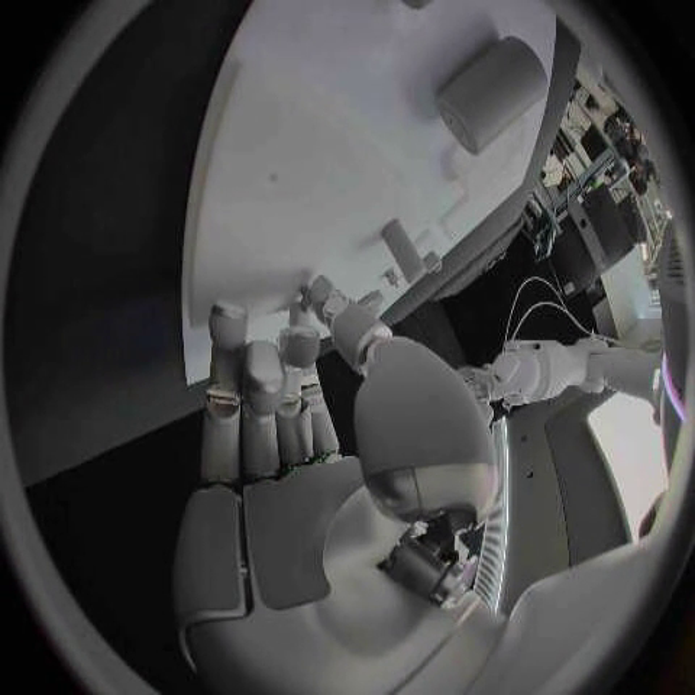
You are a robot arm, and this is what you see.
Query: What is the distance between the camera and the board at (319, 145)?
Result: 6.0 cm
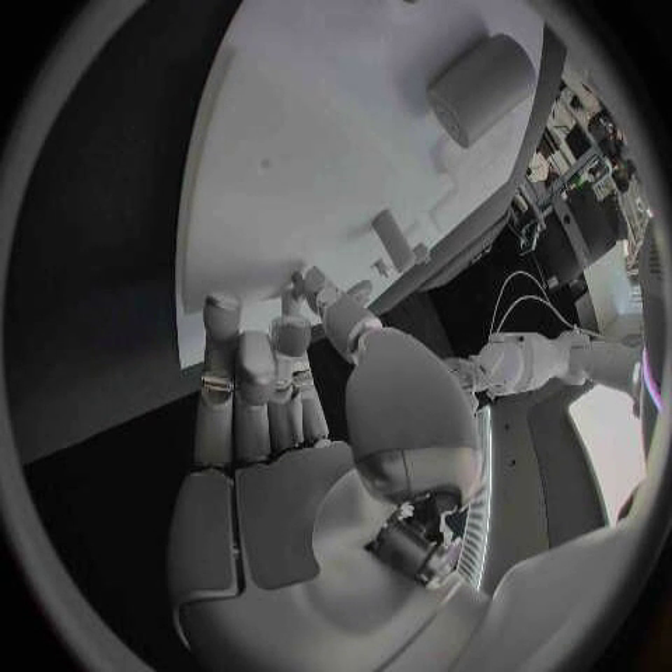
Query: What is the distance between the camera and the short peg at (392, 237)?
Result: 12.1 cm
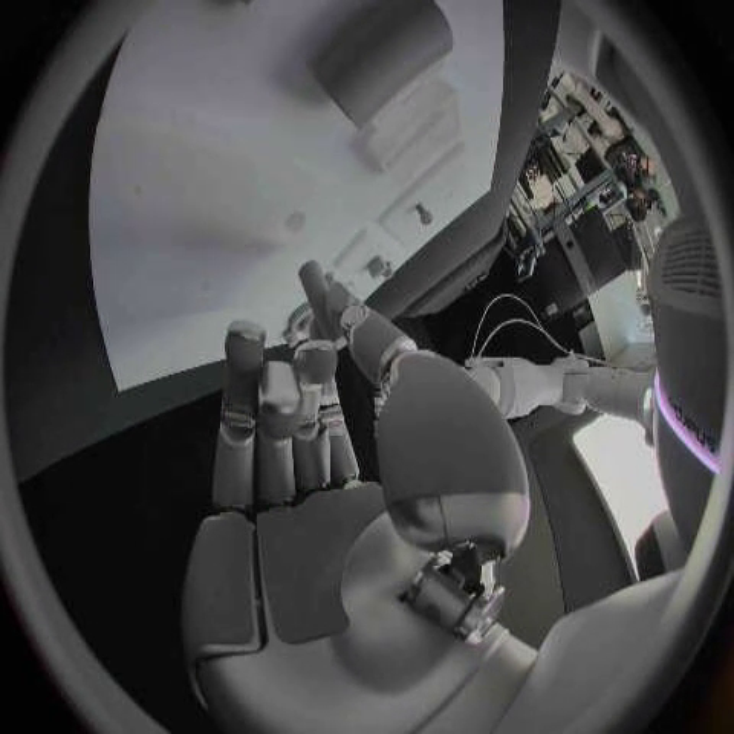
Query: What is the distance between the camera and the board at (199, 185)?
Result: 6.6 cm
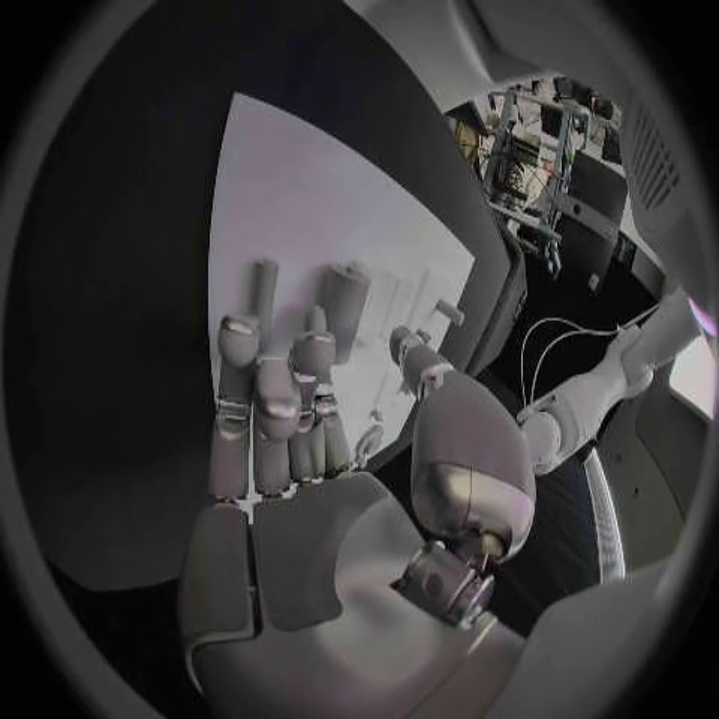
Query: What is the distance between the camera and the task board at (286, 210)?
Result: 10.9 cm
